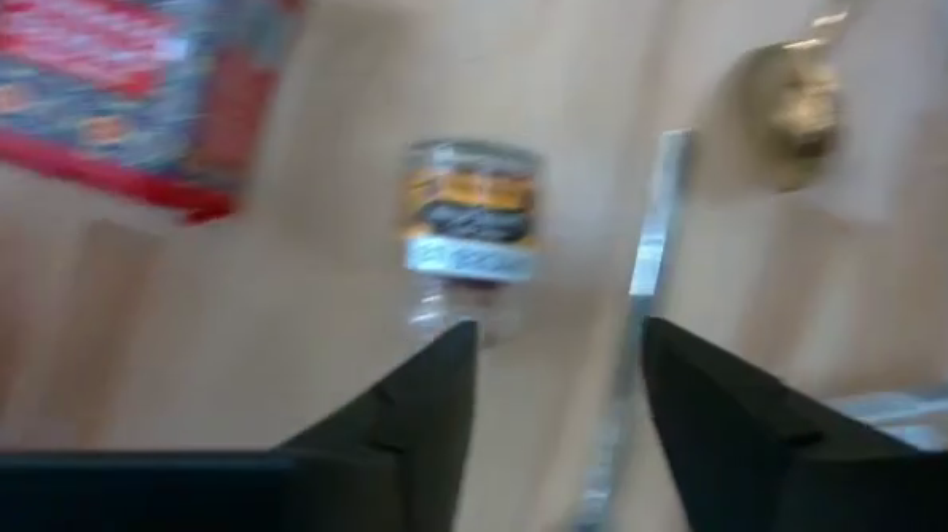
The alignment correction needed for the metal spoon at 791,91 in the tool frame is 7.6 cm to the right and 4.7 cm up.
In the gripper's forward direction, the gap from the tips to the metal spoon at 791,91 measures 7.0 cm.
